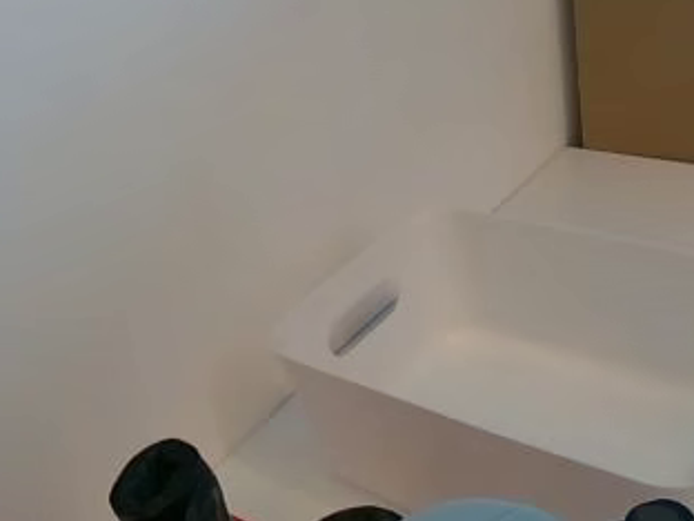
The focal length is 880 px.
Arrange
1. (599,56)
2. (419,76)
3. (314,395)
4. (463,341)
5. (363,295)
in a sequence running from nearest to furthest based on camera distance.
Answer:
(314,395) < (363,295) < (463,341) < (419,76) < (599,56)

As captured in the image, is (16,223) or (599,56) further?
(599,56)

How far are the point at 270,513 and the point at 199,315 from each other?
0.14 metres

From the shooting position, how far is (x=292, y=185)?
0.66m

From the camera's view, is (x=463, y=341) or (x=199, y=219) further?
(x=463, y=341)

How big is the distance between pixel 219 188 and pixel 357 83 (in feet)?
0.51

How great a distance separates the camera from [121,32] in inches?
20.69

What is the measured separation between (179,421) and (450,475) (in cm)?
20.8

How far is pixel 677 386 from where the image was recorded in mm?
591

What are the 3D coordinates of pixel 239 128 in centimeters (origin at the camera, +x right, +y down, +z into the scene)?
(-7.2, -8.9, 60.6)

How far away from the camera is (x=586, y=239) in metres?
0.58

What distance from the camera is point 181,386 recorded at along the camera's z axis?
0.61m

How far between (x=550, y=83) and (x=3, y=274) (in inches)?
24.02

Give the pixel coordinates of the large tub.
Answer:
[468,421]

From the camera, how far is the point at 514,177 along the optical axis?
2.931 feet

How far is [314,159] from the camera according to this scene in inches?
26.34

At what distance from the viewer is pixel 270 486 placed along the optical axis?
24.51 inches

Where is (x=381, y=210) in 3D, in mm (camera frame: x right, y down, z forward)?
(30, -42, 742)
